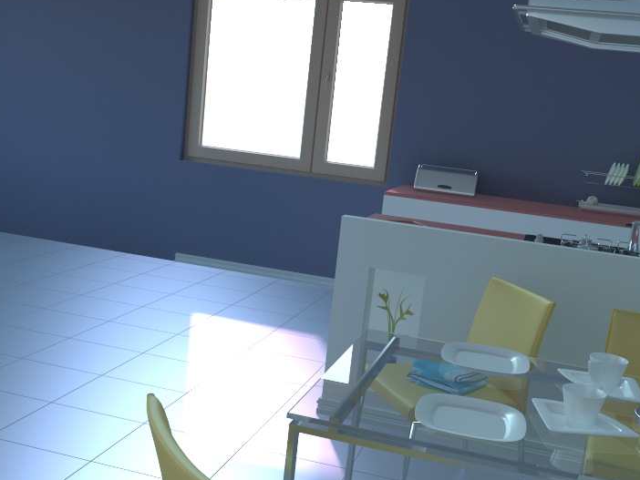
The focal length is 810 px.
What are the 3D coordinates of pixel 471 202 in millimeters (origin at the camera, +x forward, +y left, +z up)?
(4537, -852, 209)

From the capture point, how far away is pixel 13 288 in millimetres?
4581

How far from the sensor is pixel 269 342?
13.3ft

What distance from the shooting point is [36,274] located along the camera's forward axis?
495 cm

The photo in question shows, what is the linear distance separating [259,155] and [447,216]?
154 centimetres

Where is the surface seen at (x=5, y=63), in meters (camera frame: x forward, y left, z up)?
(5.91, 2.28, 1.28)

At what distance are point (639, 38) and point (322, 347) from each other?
80.6 inches

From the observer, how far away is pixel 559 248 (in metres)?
2.85

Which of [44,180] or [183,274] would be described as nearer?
[183,274]

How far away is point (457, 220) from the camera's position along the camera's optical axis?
4.54 m

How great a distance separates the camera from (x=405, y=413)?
1697 mm

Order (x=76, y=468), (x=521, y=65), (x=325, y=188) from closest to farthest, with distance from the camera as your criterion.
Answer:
(x=76, y=468), (x=521, y=65), (x=325, y=188)

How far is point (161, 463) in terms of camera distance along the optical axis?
1.25 m

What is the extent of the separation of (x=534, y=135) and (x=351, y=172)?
3.89 feet

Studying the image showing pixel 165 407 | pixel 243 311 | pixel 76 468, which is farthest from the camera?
pixel 243 311

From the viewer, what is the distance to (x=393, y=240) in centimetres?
302

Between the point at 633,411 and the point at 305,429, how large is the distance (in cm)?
78

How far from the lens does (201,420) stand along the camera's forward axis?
3.02 metres

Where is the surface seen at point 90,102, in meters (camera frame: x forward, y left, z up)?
(5.76, 1.62, 0.97)

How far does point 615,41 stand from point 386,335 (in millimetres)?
1681

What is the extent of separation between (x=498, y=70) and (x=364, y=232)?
2.34 meters

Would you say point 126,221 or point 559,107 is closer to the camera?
point 559,107

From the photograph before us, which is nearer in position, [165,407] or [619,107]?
[165,407]
